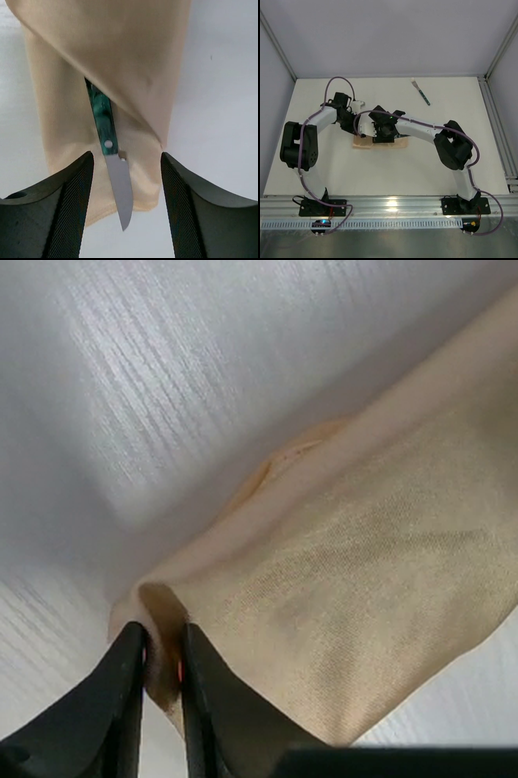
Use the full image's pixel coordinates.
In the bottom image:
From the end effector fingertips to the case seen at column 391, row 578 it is 6.3 centimeters.
